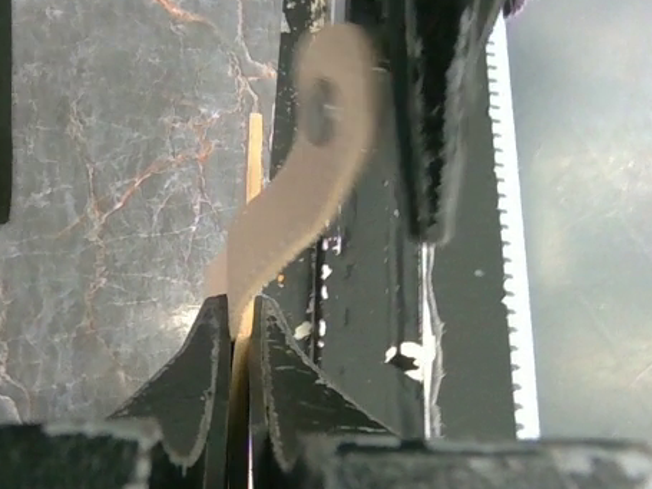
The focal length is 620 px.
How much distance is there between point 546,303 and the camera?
39.4cm

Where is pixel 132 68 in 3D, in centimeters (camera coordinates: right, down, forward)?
(-12.3, -11.2, 38.0)

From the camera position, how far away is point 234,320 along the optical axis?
0.388 ft

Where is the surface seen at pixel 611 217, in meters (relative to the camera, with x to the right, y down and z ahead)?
(0.184, -0.018, 0.428)

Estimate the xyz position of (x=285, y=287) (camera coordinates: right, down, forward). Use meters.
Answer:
(-0.024, 0.025, 0.362)

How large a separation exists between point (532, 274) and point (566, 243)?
0.115 ft

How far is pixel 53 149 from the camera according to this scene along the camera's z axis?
1.144 ft

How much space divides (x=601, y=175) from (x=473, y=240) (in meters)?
0.112

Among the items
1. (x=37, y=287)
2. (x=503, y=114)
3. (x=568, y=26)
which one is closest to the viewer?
(x=37, y=287)

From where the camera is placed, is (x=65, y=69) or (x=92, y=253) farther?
(x=65, y=69)

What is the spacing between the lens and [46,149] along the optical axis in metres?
0.348

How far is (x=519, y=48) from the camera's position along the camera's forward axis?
1.509ft

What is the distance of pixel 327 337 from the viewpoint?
1.160ft

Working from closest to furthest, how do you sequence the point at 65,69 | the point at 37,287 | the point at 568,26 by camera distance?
the point at 37,287 < the point at 65,69 < the point at 568,26

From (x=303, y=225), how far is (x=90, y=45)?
0.335 m

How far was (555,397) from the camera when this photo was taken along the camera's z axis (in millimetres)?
374

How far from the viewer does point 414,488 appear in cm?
3.2

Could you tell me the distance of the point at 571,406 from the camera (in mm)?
374

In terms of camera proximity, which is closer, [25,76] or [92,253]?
[92,253]

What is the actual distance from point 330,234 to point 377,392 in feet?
0.310

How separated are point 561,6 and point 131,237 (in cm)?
36.3

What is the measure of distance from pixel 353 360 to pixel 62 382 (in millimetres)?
157

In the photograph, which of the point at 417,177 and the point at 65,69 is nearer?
the point at 417,177
